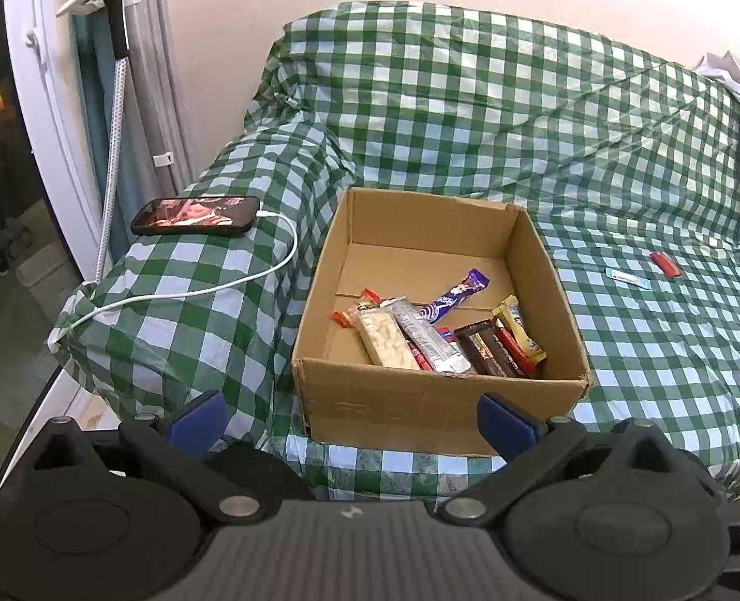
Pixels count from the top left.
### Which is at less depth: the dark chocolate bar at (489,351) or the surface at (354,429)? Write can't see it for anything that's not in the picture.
Should be the surface at (354,429).

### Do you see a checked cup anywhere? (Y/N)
N

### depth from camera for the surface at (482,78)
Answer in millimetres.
It's roughly 694 mm from the lens.

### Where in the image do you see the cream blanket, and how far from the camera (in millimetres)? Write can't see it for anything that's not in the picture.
can't see it

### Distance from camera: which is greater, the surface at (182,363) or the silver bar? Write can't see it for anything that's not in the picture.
My answer is the silver bar.

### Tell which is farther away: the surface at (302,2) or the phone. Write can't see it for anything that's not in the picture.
The surface at (302,2) is further away.

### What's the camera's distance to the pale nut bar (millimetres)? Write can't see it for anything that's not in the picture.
I'd say 448 mm.

